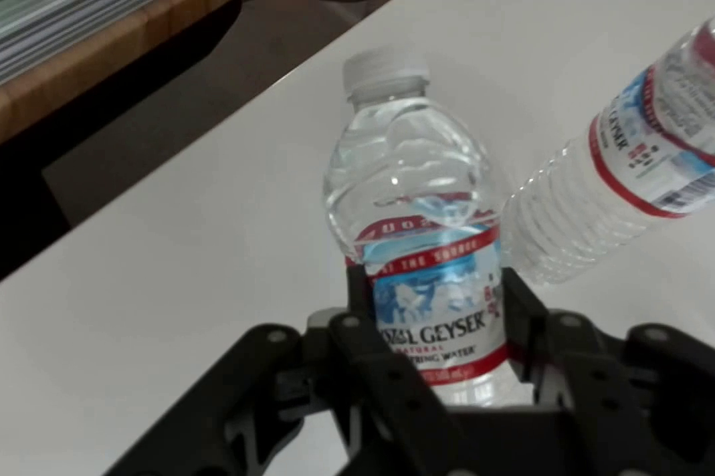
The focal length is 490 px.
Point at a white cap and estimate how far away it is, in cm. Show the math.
Position in the image: (389, 62)
Edge pixels: (342, 75), (424, 60)
Size in pixels = sqrt((424 - 342)^2 + (75 - 60)^2) = 83 px
True size: about 2.9 cm
Distance = focal length * true size / size in pixels = 490 * 2.9 / 83 = 17.1 cm
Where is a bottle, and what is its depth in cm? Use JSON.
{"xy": [671, 148], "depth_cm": 19.5}
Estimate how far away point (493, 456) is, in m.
0.085
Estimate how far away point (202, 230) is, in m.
0.276
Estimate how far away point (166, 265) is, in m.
0.263
